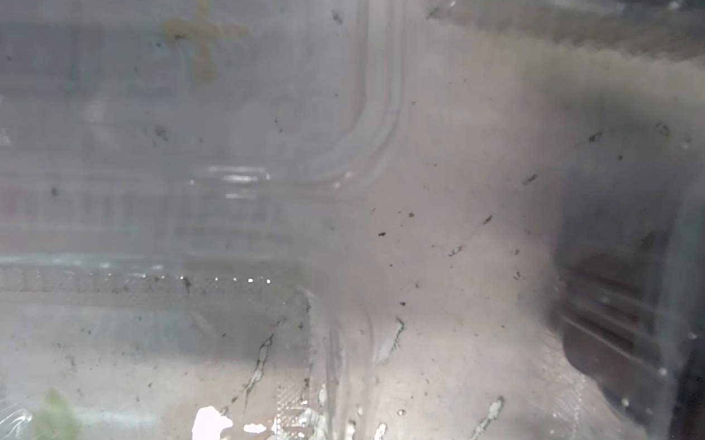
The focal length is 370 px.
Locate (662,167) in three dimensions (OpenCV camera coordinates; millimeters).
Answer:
(97, -15, 126)

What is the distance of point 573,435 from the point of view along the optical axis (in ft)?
0.430

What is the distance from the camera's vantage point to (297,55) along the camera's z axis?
11.6cm

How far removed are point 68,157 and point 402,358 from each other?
122 mm

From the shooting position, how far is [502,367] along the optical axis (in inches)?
5.02

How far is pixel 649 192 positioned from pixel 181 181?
0.487ft

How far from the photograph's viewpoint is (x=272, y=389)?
0.122m

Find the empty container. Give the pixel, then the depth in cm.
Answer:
(73, 375), 11.7 cm

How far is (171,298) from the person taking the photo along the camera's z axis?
0.118 meters

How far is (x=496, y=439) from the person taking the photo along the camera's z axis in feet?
0.425

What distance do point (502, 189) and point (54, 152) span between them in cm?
13.9

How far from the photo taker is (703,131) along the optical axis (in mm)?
125

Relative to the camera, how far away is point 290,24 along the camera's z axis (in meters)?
0.116

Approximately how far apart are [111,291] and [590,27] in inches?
6.53

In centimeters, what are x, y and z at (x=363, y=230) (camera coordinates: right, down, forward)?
(0.3, 0.4, 12.1)
